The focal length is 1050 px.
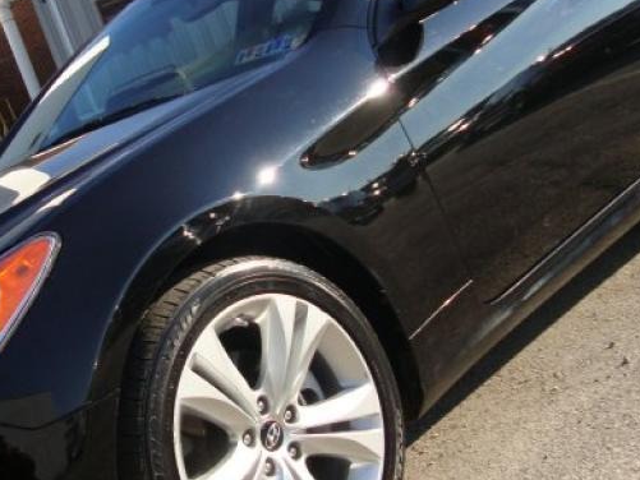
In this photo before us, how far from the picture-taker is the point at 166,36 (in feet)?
10.3

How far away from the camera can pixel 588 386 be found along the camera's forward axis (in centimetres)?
287

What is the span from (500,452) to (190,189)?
1.08 metres

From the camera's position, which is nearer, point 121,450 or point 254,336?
point 121,450

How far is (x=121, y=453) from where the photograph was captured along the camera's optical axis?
185 centimetres

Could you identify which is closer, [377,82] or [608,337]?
[377,82]

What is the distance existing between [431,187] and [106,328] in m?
0.95

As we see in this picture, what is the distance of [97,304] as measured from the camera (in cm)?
189

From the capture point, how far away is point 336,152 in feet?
7.75

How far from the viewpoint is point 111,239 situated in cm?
197

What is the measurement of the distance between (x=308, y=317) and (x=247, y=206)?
0.27 metres

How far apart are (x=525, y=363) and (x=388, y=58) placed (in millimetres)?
1094

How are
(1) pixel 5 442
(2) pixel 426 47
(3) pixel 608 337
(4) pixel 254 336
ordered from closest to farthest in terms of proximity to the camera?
(1) pixel 5 442
(4) pixel 254 336
(2) pixel 426 47
(3) pixel 608 337

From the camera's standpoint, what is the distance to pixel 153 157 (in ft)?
7.09

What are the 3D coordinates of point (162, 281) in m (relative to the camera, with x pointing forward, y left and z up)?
(2.00, 0.30, -0.08)

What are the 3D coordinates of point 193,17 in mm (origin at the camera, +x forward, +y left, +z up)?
(3139, 383, 674)

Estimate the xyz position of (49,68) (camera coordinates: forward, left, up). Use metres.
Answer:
(21.83, 5.76, 3.66)

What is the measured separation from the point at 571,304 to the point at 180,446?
1940 mm

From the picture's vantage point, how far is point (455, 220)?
2.55m

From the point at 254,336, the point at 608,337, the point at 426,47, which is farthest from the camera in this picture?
the point at 608,337

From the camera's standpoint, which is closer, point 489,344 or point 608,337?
point 489,344

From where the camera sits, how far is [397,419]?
234cm

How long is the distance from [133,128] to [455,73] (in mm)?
821
